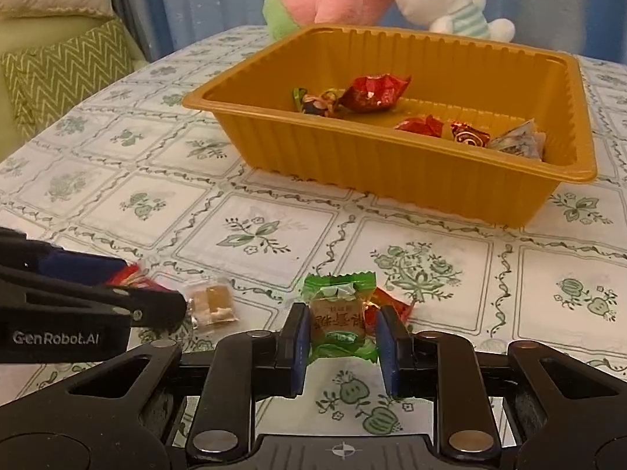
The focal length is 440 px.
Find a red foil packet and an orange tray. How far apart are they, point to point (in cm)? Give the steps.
Red foil packet: pixel (371, 92), depth ≈ 36.8 cm
Orange tray: pixel (484, 84), depth ≈ 37.6 cm
Gap in the image plane ≈ 10.6 cm
Depth gap = 37.6 − 36.8 = 0.8 cm
Distance = √(gap in the image plane² + depth gap²) = √(10.6² + 0.8²) = 10.6 cm
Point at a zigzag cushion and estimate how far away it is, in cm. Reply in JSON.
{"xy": [46, 79], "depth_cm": 95.2}
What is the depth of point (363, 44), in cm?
40.8
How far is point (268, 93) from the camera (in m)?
0.360
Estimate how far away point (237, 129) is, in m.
0.296
